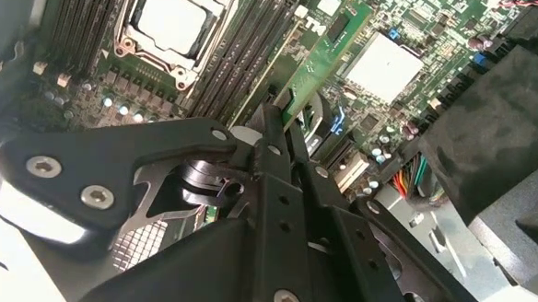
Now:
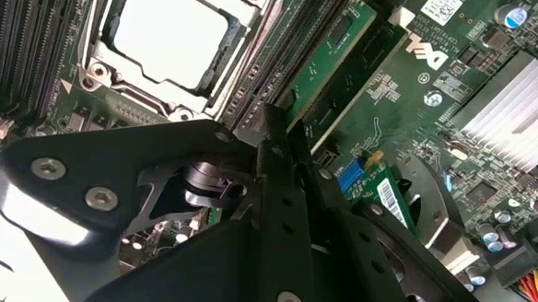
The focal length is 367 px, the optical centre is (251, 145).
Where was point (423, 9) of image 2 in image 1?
[318, 6]
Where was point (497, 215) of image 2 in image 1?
[380, 138]
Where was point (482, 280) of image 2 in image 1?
[376, 184]
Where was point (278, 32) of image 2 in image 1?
[236, 20]
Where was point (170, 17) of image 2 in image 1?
[172, 10]
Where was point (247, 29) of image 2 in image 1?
[217, 17]
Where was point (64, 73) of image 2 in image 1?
[104, 45]
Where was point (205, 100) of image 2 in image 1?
[193, 62]
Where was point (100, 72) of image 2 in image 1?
[128, 44]
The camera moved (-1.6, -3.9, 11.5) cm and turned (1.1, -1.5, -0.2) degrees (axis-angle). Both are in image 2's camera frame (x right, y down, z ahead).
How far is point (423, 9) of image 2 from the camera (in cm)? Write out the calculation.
Match in image 1: (318, 6)
Lens distortion: small
Corrected for the turn = (318, 6) rotated by (-1.1, 1.5, 0.2) degrees = (328, 14)
Parallax in x = 328 - 423 = -95 px
Pixels from centre = 328 - 251 = 77 px
Depth = (focal length * move right - pixels from centre * move ahead) / parallax = (367 * (-1.6) - 77 * 11.5) / (-95) = (-587.2 - 885.5) / (-95) = -1472.7 / (-95) = 15.5 cm
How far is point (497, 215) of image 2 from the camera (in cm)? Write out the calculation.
Match in image 1: (380, 138)
Lens distortion: small
Corrected for the turn = (380, 138) rotated by (-1.1, 1.5, 0.2) degrees = (391, 145)
Parallax in x = 391 - 497 = -106 px
Pixels from centre = 391 - 251 = 140 px
Depth = (focal length * move right - pixels from centre * move ahead) / parallax = (367 * (-1.6) - 140 * 11.5) / (-106) = (-587.2 - 1610) / (-106) = -2197.2 / (-106) = 20.7 cm
